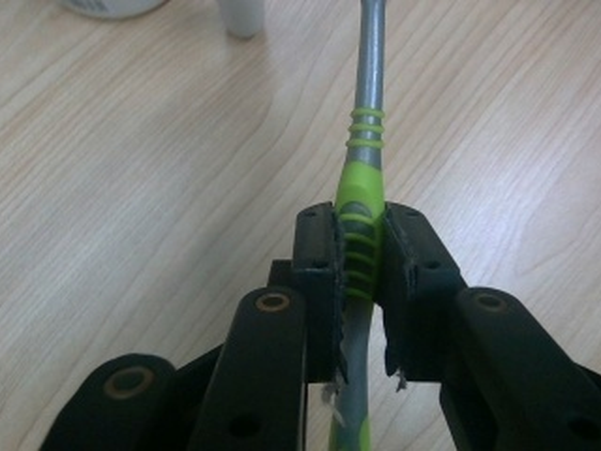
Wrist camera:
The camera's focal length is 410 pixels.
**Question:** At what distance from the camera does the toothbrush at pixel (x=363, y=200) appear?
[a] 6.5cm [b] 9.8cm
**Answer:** b

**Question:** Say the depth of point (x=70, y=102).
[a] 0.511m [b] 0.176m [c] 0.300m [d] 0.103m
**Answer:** b

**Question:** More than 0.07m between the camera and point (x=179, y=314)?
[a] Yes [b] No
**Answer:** a

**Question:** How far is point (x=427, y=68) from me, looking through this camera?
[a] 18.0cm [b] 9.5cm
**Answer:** a

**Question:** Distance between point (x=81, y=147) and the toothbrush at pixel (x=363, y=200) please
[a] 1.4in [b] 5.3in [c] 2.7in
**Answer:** b

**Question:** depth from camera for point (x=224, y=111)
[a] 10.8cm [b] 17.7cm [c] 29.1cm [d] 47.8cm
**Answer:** b

